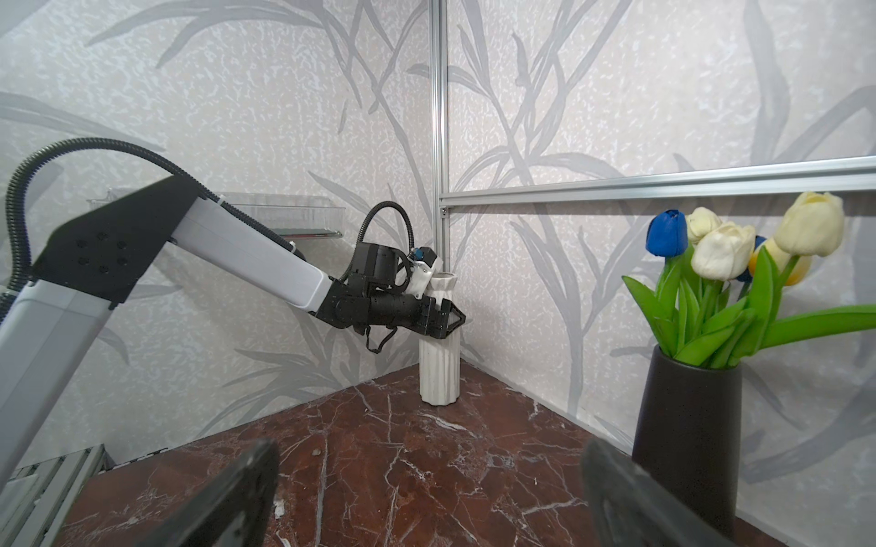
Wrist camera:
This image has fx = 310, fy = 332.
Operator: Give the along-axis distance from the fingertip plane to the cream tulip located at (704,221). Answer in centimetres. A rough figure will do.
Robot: 28
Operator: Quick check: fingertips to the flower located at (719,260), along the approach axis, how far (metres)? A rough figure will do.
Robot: 0.18
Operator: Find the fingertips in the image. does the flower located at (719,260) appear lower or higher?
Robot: Higher
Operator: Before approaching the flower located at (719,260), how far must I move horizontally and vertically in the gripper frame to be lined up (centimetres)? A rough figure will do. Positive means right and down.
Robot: 26, 2
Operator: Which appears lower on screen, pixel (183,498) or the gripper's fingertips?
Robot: Pixel (183,498)
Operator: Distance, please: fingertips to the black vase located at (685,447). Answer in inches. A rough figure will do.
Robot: 14
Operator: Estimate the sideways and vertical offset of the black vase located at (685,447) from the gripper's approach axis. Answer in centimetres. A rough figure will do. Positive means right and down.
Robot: 26, 20
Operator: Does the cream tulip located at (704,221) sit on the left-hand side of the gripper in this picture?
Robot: No
